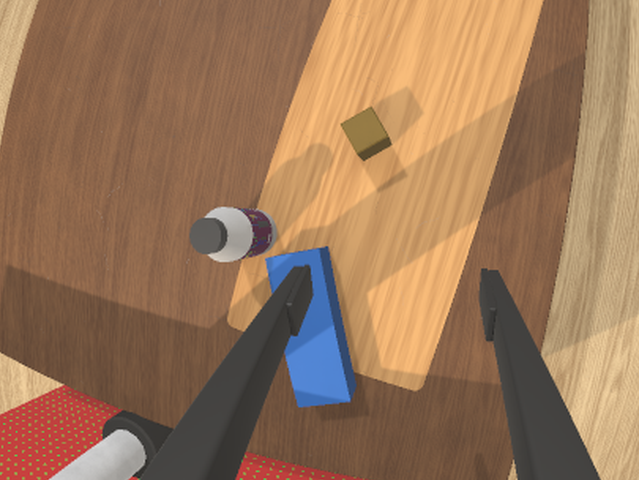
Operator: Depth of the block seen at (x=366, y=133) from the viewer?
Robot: 40.6 cm.
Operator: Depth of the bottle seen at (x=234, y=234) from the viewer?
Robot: 38.8 cm.
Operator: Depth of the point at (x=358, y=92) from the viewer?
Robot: 45.8 cm.
